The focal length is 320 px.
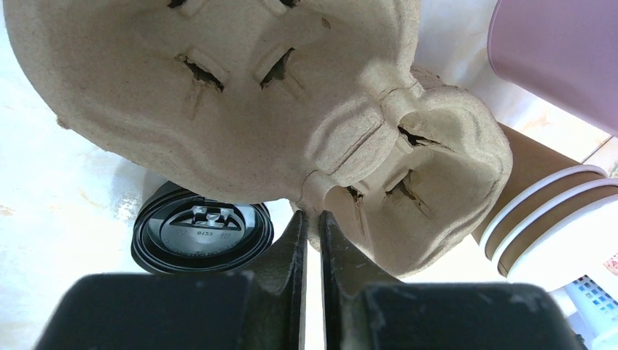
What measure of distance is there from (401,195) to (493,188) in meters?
0.053

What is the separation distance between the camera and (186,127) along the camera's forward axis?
12.8 cm

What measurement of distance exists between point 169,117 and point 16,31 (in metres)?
0.048

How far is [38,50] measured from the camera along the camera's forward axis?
0.097m

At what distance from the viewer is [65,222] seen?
0.208 metres

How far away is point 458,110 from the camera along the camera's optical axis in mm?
136

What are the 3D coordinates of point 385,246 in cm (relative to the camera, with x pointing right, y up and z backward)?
(4.3, -4.3, -19.0)

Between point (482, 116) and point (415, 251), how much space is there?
85mm

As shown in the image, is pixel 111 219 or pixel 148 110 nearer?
pixel 148 110

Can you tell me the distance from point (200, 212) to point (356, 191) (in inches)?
4.11

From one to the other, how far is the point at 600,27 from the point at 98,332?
0.220 metres

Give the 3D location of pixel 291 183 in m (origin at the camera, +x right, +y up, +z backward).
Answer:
(-0.010, -0.004, -0.142)

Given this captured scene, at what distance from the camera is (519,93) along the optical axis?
25.3 cm

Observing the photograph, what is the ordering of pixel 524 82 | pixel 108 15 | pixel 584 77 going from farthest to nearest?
pixel 524 82 > pixel 584 77 > pixel 108 15

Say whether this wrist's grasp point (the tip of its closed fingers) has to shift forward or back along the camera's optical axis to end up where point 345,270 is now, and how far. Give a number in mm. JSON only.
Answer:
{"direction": "back", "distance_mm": 70}

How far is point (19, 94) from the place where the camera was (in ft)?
0.510

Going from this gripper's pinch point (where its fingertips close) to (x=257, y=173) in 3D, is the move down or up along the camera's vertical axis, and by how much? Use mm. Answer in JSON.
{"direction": "up", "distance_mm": 20}

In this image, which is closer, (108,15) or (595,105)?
(108,15)

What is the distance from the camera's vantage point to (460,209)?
0.172 m

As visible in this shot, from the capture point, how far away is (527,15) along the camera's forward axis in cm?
18.3

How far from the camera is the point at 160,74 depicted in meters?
0.129

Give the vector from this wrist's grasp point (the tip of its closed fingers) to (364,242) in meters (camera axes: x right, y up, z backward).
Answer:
(0.028, -0.018, -0.026)

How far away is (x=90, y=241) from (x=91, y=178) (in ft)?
0.194

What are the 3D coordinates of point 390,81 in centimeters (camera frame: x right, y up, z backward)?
(3.1, 3.8, -12.9)

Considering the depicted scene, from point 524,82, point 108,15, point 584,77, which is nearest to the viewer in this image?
point 108,15

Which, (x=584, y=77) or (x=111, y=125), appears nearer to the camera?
(x=111, y=125)

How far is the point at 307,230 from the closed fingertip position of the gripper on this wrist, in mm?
37
